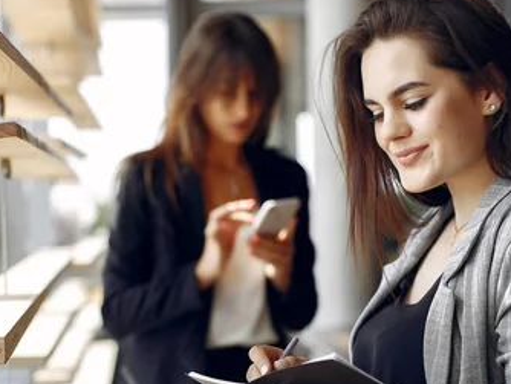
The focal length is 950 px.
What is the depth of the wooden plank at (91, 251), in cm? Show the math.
Opposite edges: (88, 235), (88, 268)
True span ≈ 11.3 cm
Span in pixels = 268 - 235 = 33 px
Distance = focal length × true span / span in pixels = 950 × 11.3 / 33 = 325.3 cm
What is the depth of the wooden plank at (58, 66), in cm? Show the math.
Opposite edges: (27, 57), (99, 64)
True span ≈ 16.8 cm
Span in pixels = √((99 - 27)² + (64 - 57)²) = 72 px
Distance = focal length × true span / span in pixels = 950 × 16.8 / 72 = 221.7 cm
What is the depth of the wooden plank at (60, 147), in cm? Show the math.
Opposite edges: (42, 136), (84, 158)
True span ≈ 9.4 cm
Span in pixels = √((84 - 42)² + (158 - 136)²) = 47 px
Distance = focal length × true span / span in pixels = 950 × 9.4 / 47 = 190.0 cm
